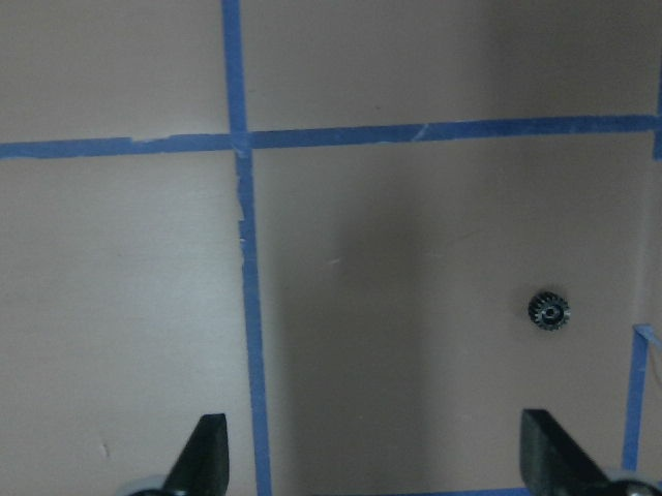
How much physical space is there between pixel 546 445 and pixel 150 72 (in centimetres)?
26.5

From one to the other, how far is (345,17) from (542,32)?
11.0 centimetres

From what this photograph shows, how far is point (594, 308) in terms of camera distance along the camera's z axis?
297 millimetres

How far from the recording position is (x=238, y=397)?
1.020 ft

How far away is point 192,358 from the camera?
30.6cm

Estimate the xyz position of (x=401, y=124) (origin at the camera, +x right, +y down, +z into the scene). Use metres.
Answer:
(0.039, -0.072, 0.276)

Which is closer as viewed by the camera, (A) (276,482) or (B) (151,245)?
(B) (151,245)

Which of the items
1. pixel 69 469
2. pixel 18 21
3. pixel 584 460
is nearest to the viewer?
pixel 584 460

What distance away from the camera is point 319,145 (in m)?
0.279

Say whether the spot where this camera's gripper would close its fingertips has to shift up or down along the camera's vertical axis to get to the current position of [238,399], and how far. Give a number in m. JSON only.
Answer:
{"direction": "down", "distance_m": 0.040}

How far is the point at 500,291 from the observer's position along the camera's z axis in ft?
0.970

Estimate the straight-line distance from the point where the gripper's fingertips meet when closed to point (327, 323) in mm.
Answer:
142

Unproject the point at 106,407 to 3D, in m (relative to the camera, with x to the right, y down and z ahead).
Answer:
(-0.149, 0.103, 0.313)

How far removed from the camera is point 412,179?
282 mm

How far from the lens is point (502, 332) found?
0.986ft

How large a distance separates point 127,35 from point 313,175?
130 mm

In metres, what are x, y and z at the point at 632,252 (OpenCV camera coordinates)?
(0.181, 0.002, 0.290)

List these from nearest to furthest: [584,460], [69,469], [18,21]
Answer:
[584,460]
[18,21]
[69,469]

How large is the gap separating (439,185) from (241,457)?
218 mm

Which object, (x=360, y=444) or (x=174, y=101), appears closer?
(x=174, y=101)

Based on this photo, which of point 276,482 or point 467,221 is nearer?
point 467,221

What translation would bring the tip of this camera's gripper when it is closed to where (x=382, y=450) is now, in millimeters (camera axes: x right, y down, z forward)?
(20, 75, 157)

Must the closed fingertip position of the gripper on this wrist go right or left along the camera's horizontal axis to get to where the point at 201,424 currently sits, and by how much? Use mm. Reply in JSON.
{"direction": "left", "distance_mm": 50}

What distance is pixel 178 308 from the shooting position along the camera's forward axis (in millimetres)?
300

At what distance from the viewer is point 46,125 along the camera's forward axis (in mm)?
278

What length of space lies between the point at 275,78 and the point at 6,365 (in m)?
0.250

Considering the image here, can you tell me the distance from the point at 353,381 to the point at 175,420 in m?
0.120
